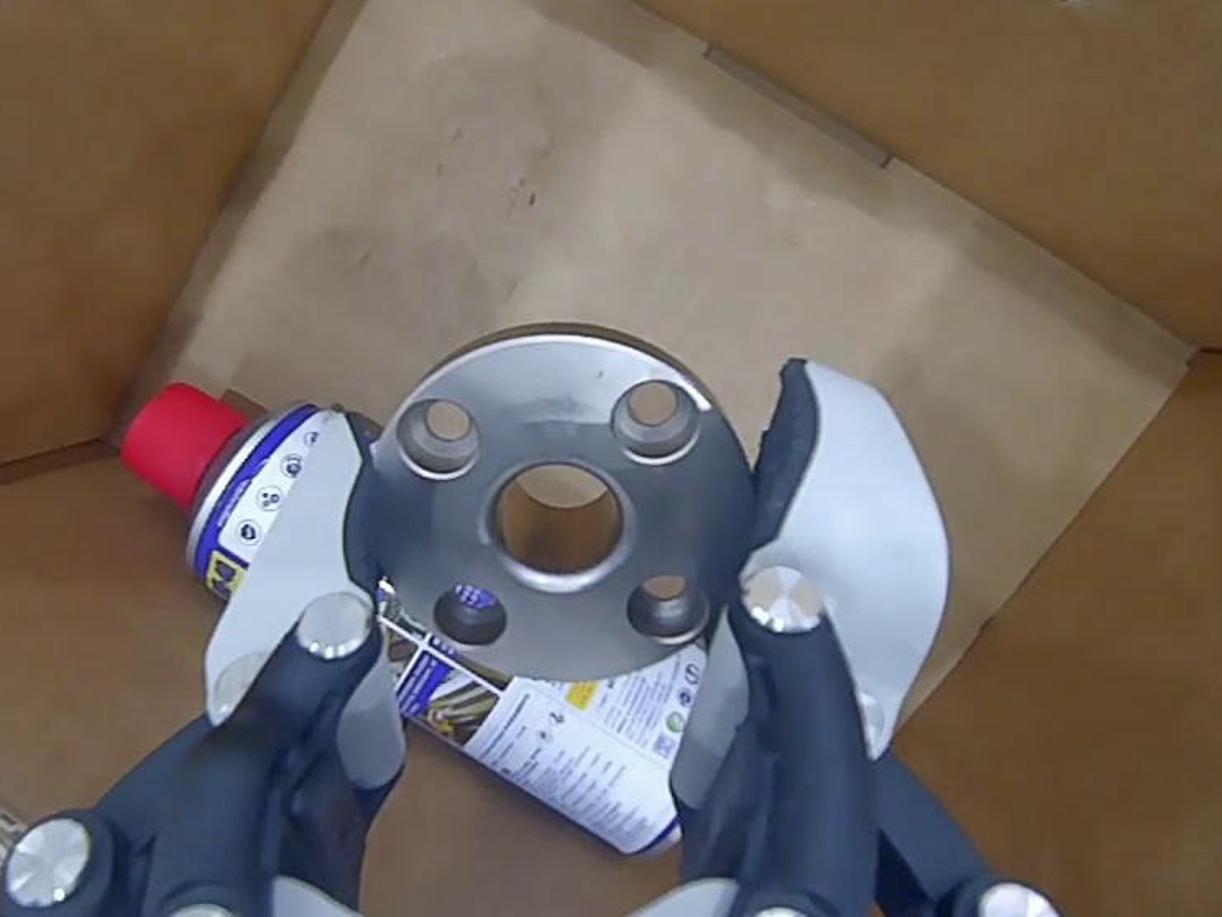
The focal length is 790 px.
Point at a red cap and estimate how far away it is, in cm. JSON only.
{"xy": [176, 428], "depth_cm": 23.1}
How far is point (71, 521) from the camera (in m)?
0.231
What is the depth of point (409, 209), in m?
0.259
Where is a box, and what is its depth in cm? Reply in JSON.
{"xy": [981, 132], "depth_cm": 18.7}
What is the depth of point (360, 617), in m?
0.091
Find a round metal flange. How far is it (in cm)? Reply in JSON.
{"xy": [549, 526], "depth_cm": 12.5}
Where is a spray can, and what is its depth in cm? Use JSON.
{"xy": [505, 709], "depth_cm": 20.9}
